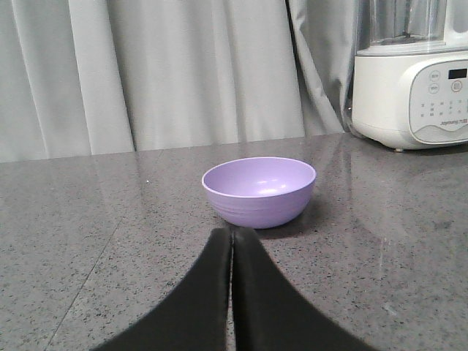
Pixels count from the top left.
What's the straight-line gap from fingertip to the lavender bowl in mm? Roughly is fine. about 251 millimetres
